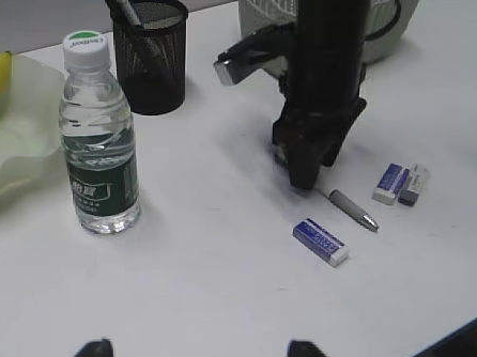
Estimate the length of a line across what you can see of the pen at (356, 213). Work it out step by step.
Real size ≈ 5.6 cm
Opposite edges: (330, 192), (377, 230)
Size in pixels = √((377 - 330)² + (230 - 192)²) = 60 px
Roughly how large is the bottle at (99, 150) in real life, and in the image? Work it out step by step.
Real size ≈ 17.3 cm
Opposite edges: (82, 30), (112, 232)
Size in pixels = √((112 - 82)² + (232 - 30)²) = 204 px
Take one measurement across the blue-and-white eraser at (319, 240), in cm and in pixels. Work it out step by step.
Real size ≈ 5.0 cm
Opposite edges: (298, 224), (344, 260)
Size in pixels = √((344 - 298)² + (260 - 224)²) = 58 px
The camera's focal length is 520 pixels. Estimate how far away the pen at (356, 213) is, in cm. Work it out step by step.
Depth = focal length × real size / size in pixels = 520 × 5.6 / 60 = 48.5 cm
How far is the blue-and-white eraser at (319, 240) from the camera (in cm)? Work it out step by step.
Depth = focal length × real size / size in pixels = 520 × 5.0 / 58 = 44.8 cm
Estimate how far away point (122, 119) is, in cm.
40.4
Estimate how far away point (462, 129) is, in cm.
58.8
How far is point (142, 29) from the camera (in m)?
0.526
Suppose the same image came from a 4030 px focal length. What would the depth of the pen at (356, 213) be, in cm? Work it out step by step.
Depth = focal length × real size / size in pixels = 4030 × 5.6 / 60 = 376.1 cm
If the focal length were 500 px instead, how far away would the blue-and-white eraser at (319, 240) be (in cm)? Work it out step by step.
Depth = focal length × real size / size in pixels = 500 × 5.0 / 58 = 43.1 cm
